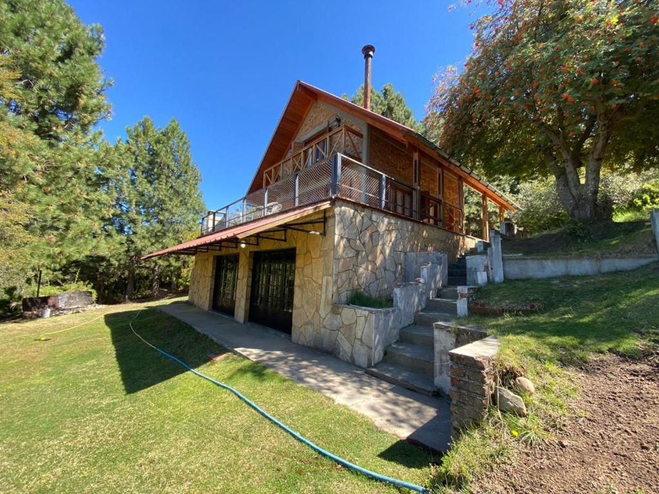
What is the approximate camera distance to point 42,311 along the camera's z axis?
1647 cm

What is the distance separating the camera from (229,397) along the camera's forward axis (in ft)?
15.9

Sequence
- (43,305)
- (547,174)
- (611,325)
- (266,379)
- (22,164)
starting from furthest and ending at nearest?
(43,305), (547,174), (22,164), (266,379), (611,325)

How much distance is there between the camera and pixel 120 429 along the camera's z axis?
4.14m

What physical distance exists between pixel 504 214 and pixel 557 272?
50.5 ft

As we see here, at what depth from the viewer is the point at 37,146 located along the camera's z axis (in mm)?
11344

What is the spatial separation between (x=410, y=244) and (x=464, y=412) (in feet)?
23.1

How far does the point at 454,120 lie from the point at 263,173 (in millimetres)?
10811

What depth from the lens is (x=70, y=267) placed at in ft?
70.5

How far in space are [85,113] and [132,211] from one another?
9008 mm

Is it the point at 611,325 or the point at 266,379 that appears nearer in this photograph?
the point at 611,325

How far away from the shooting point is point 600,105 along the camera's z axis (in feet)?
26.1

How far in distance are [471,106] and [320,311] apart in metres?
9.36

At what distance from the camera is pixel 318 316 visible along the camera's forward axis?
287 inches

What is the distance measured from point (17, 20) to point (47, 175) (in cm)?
644

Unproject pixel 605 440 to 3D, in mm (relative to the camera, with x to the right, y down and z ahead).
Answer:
(2365, 1660, 2340)

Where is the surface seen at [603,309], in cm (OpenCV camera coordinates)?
(451, 103, 450)

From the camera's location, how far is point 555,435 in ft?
8.21

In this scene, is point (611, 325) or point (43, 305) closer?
point (611, 325)

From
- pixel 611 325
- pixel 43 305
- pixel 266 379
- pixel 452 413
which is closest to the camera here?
pixel 452 413

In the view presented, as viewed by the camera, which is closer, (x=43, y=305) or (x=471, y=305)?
(x=471, y=305)

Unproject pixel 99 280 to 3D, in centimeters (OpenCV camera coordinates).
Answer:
(-1951, 281, 2319)

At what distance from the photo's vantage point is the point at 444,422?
379cm
